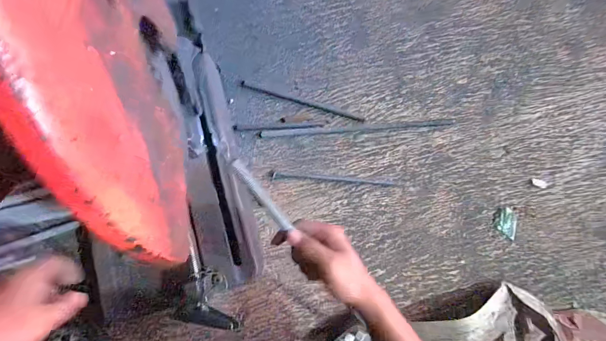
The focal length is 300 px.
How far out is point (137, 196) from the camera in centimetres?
18.8

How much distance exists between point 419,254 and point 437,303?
3.64 inches

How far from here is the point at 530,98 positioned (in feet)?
2.081

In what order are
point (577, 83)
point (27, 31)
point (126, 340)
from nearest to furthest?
point (27, 31) < point (126, 340) < point (577, 83)

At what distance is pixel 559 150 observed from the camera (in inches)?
24.45

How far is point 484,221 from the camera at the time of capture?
600 millimetres

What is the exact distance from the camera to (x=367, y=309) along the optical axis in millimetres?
315

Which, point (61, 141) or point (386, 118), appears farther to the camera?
point (386, 118)

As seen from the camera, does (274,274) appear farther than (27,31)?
Yes

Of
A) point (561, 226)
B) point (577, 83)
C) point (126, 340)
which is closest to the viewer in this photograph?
point (126, 340)

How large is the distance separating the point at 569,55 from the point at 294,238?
761 mm

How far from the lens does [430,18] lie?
2.138ft

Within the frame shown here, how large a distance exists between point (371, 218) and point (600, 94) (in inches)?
22.87

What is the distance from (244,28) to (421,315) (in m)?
0.669

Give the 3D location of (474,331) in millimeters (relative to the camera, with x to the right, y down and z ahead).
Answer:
(292, 274, 509)

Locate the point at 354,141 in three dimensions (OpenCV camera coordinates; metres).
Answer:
(0.105, -0.059, 0.612)

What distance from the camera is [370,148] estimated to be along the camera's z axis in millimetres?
613

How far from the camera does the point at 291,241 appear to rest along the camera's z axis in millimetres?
326

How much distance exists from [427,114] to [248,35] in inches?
16.23

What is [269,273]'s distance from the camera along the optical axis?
1.841ft

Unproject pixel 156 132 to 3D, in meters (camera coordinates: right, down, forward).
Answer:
(-0.116, -0.030, 0.235)

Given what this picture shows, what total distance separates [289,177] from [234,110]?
0.176 m

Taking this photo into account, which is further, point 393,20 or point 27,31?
point 393,20
